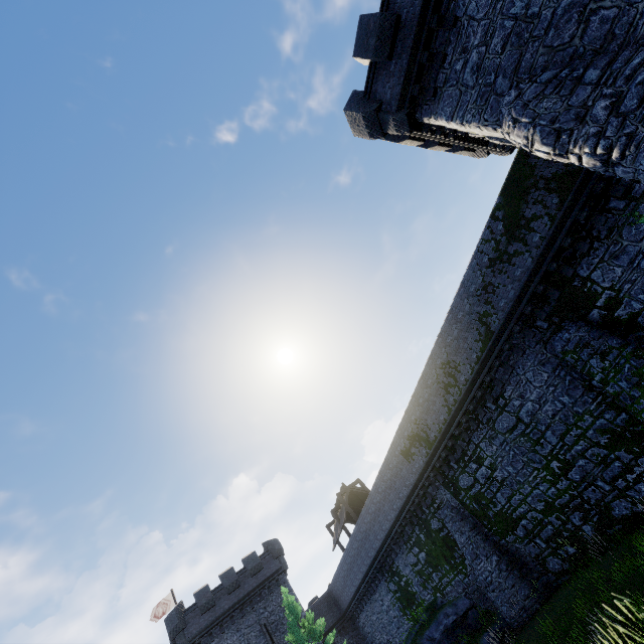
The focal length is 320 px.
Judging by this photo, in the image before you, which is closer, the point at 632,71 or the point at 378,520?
the point at 632,71

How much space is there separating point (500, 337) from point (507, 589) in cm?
1299

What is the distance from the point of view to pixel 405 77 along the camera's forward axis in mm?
12375

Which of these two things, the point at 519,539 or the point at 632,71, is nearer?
the point at 632,71

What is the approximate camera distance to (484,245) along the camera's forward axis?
14.5 metres

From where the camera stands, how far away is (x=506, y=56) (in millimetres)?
10172

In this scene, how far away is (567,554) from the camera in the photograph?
15.1 metres

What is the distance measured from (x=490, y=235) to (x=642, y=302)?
5.70 meters

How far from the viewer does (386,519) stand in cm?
2434

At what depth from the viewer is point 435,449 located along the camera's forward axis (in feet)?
63.1

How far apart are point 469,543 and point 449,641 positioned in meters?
4.86

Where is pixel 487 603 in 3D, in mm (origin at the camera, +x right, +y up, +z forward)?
(9936, -16882, 19328)

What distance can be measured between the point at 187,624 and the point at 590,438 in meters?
35.9

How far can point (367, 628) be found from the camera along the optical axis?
102ft

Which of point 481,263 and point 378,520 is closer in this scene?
point 481,263

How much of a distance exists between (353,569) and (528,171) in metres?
33.9

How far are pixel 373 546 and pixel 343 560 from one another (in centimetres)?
671

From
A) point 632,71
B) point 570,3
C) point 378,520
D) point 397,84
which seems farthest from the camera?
point 378,520

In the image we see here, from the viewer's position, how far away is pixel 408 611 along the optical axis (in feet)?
84.0

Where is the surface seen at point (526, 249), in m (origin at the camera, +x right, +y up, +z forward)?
(8.40, 2.99, 13.20)

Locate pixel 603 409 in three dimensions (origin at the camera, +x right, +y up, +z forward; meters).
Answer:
(11.17, -3.46, 12.79)

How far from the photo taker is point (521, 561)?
55.5 ft

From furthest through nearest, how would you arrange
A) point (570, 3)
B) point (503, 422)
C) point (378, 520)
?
point (378, 520), point (503, 422), point (570, 3)
